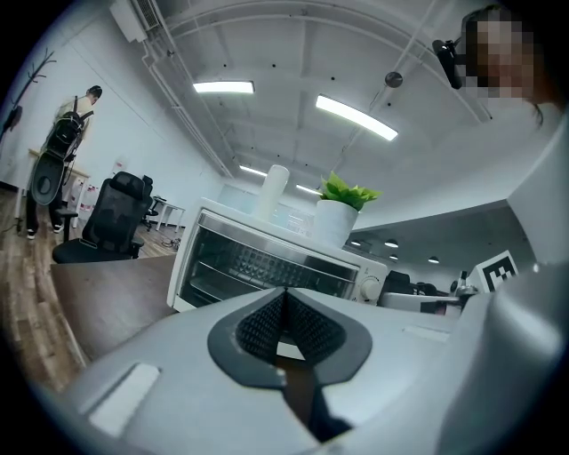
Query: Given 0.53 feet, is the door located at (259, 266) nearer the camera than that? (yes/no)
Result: no
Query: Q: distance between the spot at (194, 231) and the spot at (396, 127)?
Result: 10.9 feet
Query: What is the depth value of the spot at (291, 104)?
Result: 7.5 feet
